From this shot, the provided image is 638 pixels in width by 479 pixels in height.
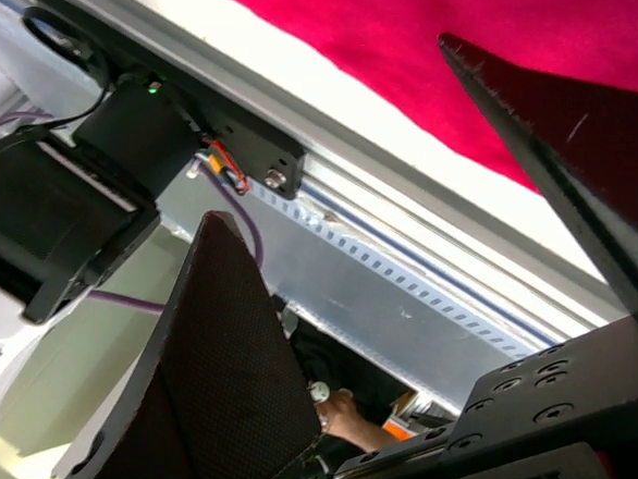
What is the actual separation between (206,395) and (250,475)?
0.62 inches

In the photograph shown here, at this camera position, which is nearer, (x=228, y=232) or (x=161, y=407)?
(x=161, y=407)

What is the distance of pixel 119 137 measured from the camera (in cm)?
27.4

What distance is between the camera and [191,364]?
7.7 cm

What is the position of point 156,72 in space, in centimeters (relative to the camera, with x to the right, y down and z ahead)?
(-10.7, -11.0, 28.1)

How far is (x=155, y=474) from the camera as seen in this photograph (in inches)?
2.50

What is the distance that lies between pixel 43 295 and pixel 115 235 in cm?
5.0

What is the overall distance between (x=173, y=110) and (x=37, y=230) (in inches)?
4.56

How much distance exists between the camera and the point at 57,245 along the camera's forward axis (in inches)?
9.14

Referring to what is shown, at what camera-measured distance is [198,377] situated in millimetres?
77

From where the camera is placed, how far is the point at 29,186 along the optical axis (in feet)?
0.747

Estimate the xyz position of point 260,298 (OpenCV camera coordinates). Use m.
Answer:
(-0.013, 0.013, 0.096)

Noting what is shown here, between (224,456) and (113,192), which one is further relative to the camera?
(113,192)

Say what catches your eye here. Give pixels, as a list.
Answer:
- pink cloth [583, 21]

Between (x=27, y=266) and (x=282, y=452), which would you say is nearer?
(x=282, y=452)

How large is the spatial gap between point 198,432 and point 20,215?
0.209m

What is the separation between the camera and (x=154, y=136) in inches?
11.13

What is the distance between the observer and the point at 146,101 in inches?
11.18
